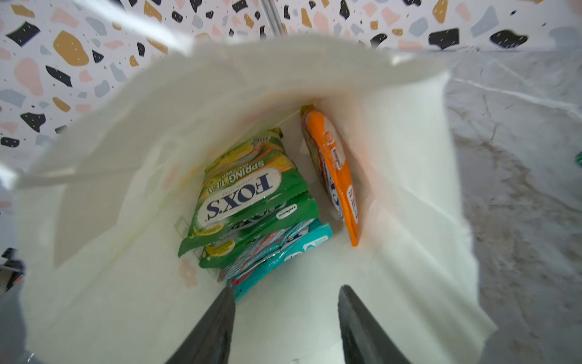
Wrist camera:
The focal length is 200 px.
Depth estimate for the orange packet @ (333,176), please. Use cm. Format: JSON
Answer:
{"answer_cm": 20.5}
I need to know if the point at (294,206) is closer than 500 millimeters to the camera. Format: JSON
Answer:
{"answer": true}
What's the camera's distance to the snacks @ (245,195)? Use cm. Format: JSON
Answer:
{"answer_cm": 21.2}
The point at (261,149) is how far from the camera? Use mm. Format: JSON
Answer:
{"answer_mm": 254}
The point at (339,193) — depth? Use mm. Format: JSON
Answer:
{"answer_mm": 208}
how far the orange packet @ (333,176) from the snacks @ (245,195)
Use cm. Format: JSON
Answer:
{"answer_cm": 9.2}
